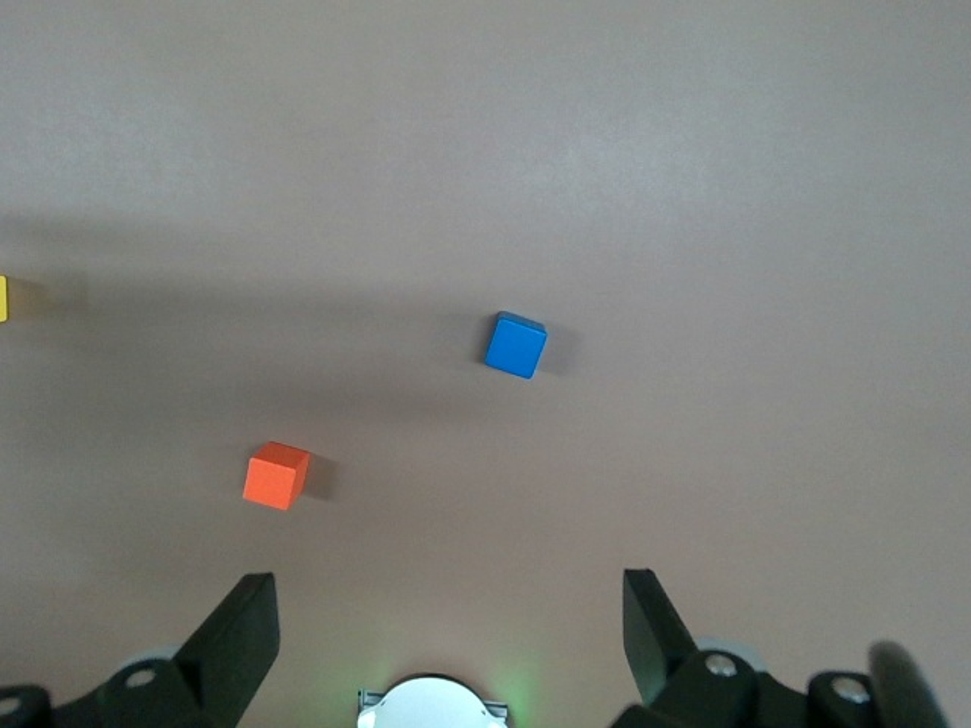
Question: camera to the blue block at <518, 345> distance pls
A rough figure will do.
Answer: around 57 centimetres

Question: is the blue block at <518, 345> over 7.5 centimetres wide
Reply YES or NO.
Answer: NO

